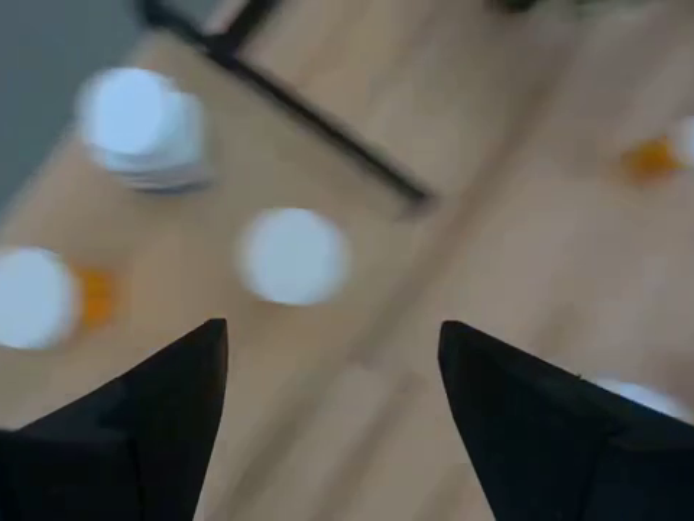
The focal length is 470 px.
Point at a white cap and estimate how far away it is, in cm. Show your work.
Pixel: (22, 297)
Opposite edges: (21, 249), (21, 348)
Span in the image = 348 - 249 = 99 px
True span ≈ 4.3 cm
Distance from the camera = focal length * true span / span in the image = 470 * 4.3 / 99 = 20.4 cm
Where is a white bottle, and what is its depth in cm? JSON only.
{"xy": [140, 117], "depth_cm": 19.7}
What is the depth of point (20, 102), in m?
1.264
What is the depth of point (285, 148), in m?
0.284
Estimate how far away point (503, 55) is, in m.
0.455
